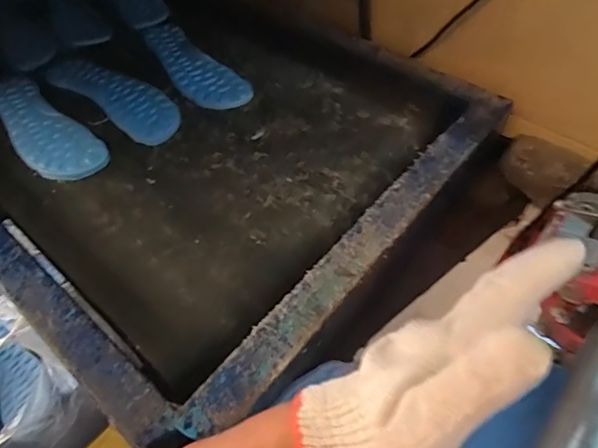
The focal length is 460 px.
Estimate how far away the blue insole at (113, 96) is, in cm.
65.5
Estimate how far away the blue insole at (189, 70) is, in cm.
70.7
